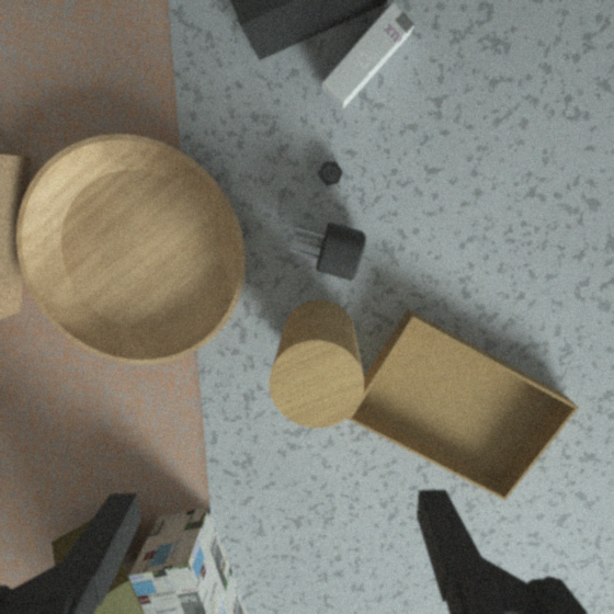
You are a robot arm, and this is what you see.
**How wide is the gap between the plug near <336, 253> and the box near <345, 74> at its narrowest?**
About 6.3 centimeters

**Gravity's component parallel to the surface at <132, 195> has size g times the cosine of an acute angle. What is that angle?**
About 90 degrees

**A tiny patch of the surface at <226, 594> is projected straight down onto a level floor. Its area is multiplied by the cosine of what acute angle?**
About 90 degrees

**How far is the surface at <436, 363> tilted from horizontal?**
About 0 degrees

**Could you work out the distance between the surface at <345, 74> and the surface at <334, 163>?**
About 4.7 centimeters

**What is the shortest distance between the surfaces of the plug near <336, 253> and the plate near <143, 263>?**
About 2.7 centimeters

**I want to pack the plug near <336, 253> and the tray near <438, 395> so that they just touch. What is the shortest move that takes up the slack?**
About 4.4 centimeters

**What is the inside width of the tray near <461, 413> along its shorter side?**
About 7.5 centimeters

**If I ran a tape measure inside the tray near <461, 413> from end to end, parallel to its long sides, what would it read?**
About 11.7 centimeters

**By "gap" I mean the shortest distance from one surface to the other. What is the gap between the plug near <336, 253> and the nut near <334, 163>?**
About 2.1 centimeters

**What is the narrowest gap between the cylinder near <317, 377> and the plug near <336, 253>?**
About 2.1 centimeters

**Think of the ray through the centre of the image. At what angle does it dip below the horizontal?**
About 75 degrees

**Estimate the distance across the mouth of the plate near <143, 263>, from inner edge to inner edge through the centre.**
About 13.2 centimeters

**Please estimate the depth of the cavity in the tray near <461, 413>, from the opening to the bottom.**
About 1.7 centimeters

